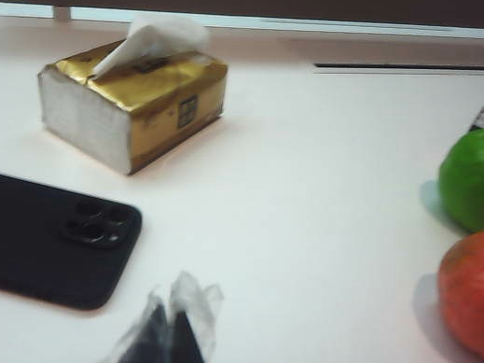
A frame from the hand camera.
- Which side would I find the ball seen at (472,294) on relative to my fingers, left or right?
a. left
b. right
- b
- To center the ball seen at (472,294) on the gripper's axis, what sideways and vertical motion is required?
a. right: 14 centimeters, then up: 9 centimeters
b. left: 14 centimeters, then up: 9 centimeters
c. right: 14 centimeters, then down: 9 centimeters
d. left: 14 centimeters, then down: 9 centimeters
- c
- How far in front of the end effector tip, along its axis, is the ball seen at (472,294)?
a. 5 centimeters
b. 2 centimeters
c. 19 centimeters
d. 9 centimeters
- d
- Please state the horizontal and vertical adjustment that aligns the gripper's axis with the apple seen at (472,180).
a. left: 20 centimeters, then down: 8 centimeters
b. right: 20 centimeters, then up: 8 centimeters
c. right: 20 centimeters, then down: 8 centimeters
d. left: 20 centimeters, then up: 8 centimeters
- c
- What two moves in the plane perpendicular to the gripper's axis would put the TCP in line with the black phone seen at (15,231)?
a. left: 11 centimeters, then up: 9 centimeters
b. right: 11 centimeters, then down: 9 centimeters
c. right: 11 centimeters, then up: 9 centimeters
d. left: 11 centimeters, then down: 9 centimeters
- d
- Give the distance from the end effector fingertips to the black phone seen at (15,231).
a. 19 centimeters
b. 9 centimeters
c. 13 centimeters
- a
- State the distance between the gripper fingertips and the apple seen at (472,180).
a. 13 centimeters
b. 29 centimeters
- b
